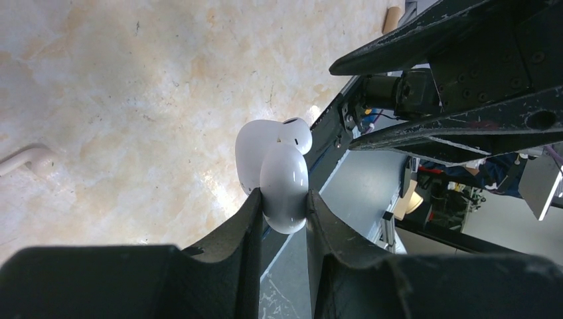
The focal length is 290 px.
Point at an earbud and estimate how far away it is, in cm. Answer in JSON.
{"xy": [284, 174], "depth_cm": 12.8}
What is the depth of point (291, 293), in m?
0.519
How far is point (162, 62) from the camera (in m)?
0.241
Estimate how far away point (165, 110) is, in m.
0.253
